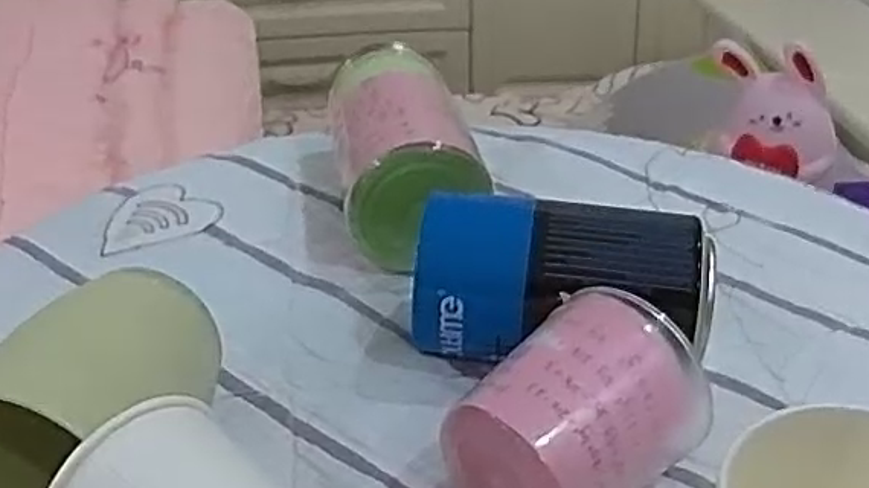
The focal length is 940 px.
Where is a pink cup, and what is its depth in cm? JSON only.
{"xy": [580, 418], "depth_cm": 26.4}
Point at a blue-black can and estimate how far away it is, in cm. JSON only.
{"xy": [564, 270], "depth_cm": 32.8}
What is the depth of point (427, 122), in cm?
41.3
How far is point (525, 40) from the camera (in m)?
2.05
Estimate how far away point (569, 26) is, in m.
2.03
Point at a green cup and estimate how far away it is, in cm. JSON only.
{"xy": [54, 410], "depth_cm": 24.7}
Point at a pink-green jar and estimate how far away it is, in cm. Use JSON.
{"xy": [404, 148], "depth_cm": 39.5}
